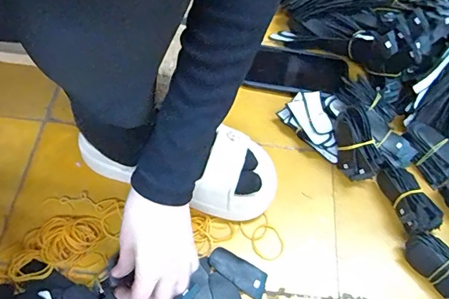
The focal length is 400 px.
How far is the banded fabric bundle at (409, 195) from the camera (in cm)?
49.9
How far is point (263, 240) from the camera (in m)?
0.488
